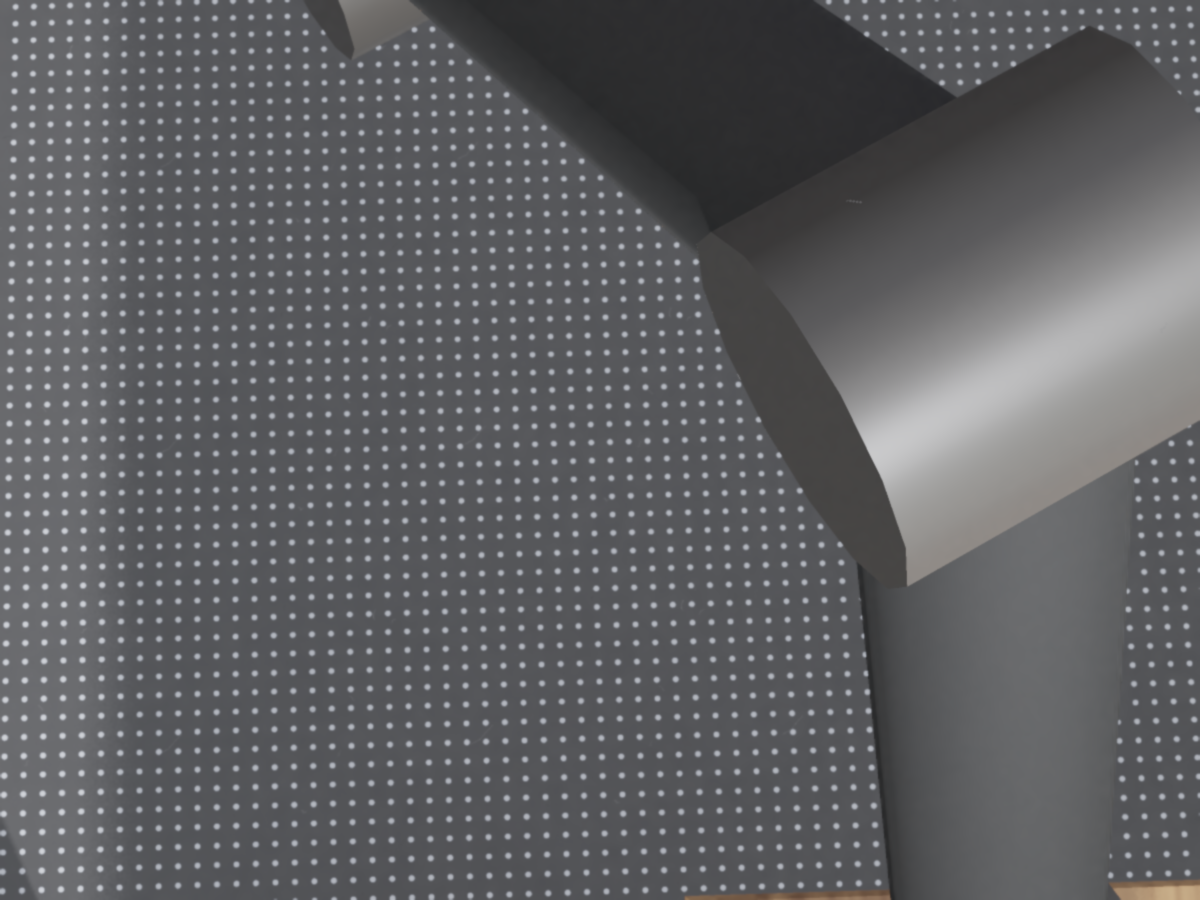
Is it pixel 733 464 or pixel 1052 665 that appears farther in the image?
pixel 733 464

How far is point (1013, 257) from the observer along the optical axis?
0.47m

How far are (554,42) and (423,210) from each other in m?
1.34

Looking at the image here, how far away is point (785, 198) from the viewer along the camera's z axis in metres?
0.49

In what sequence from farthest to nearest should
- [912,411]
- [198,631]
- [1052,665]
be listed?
1. [198,631]
2. [1052,665]
3. [912,411]

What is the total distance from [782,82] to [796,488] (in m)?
1.36

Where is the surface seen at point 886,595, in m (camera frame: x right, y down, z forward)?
(0.048, 0.024, 0.557)

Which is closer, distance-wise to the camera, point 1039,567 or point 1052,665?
point 1039,567

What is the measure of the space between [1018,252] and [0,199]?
1522mm

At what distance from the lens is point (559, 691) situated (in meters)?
1.86

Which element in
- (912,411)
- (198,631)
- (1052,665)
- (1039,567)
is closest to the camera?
(912,411)

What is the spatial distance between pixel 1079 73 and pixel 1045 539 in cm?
7.7

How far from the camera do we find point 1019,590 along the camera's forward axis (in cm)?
53.4

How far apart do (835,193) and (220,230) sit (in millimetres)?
1472

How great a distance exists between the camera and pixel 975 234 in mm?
472

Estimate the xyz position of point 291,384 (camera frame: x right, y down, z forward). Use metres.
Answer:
(-0.176, -0.037, 1.905)

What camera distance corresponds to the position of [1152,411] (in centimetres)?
48.3

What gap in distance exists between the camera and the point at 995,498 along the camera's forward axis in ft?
1.57

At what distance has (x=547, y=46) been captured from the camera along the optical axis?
1.962 feet

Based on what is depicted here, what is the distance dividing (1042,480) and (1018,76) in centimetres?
6.0

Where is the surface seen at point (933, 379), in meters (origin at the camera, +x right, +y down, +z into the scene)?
(0.047, -0.010, 0.468)

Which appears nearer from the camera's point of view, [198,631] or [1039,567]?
[1039,567]

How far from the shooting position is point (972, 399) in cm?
47.0
